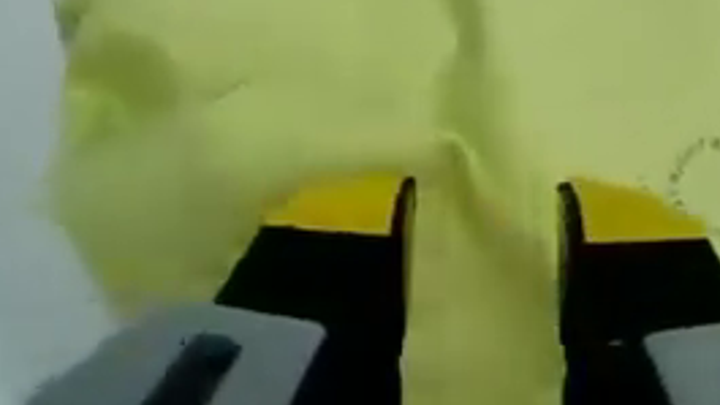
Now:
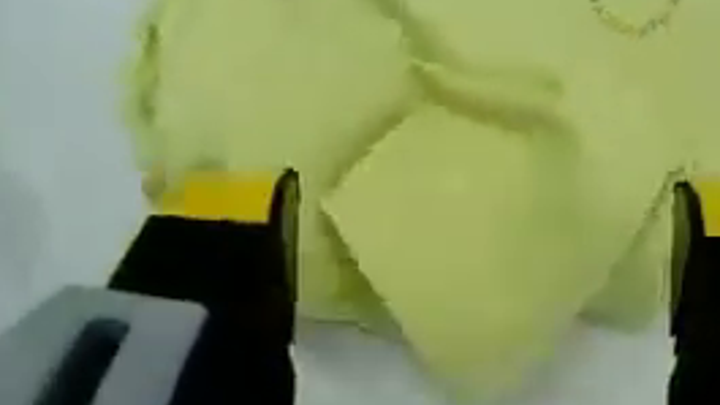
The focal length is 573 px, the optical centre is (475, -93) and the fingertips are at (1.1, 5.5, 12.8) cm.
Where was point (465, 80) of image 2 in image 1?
[498, 192]
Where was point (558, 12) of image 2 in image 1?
[630, 155]
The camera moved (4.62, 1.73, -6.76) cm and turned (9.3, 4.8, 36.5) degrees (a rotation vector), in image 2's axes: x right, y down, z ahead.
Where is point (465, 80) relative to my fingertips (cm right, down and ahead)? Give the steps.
Same point in image 1: (498, 192)
Lens distortion: noticeable, but triangulation still works here
With the camera's turn undone = (498, 192) rotated by (-9.3, -4.8, -36.5) degrees = (661, 245)
Parallax in x = 661 − 465 = 196 px
Pixels from centre = 661 − 475 = 186 px
Depth = (focal length × move right − pixels from centre × move ahead) ÷ parallax = (573 × 4.62 − 186 × (-6.76)) ÷ 196 = (2647.26 − (-1257.36)) ÷ 196 = 3904.62 ÷ 196 = 19.9 cm
Right of the camera ≈ -0.3 cm
Down from the camera ≈ 6.2 cm
From the fingertips = (right, down, depth) − fingertips = (-0.3, 6.2, 19.9) − (1.1, 5.5, 12.8) = (-1.4, 0.7, 7.1) cm
Between the fingers? no
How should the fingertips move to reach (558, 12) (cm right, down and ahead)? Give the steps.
Same point in image 1: (630, 155)
Lens distortion: too large to triangulate
Depth ≈ 21.7 cm
Right of the camera = (x − centre x) × depth ÷ focal length = (558 − 475) × 21.7 ÷ 573 = 3.1 cm
Down from the camera = (y − centre y) × depth ÷ focal length = (12 − (-93)) × 21.7 ÷ 573 = 4.0 cm
From the fingertips = (right, down, depth) − fingertips = (3.1, 4.0, 21.7) − (1.1, 5.5, 12.8) = (2.0, -1.5, 8.9) cm
Between the fingers? no
